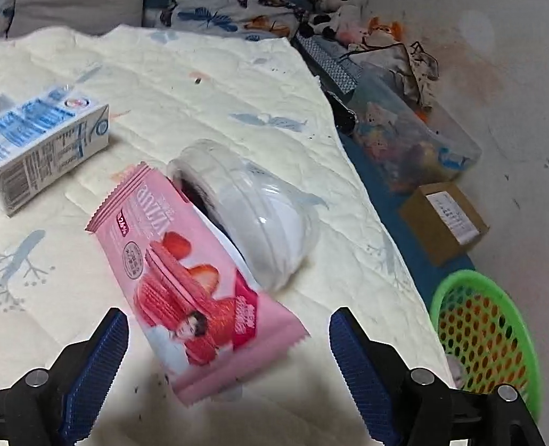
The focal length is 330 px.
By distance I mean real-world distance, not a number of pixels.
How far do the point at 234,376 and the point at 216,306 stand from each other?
37mm

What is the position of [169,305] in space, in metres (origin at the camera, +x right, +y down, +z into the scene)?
(-0.049, 0.039, 0.147)

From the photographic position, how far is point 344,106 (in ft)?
3.565

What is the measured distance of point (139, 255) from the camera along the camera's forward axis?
0.158 m

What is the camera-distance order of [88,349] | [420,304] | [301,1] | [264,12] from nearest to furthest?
[88,349]
[420,304]
[264,12]
[301,1]

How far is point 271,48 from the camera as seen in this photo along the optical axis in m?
0.477

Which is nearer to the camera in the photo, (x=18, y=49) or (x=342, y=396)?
(x=342, y=396)

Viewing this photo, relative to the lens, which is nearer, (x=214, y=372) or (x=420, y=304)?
(x=214, y=372)

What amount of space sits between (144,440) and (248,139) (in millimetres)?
275

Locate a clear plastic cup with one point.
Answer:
[254,212]

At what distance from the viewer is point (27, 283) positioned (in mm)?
150

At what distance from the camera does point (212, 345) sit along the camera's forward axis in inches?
5.49

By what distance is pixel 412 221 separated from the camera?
2.860ft

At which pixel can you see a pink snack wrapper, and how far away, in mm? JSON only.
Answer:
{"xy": [196, 291], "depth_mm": 143}

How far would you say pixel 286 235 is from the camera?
18.1cm

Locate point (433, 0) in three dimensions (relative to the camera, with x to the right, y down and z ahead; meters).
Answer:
(0.684, -0.889, 0.991)

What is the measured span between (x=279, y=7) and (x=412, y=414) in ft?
5.269

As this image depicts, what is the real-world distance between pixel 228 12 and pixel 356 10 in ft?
1.978

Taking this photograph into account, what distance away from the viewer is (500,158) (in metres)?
0.861

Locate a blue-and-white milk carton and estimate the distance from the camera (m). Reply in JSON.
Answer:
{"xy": [36, 142], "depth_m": 0.164}
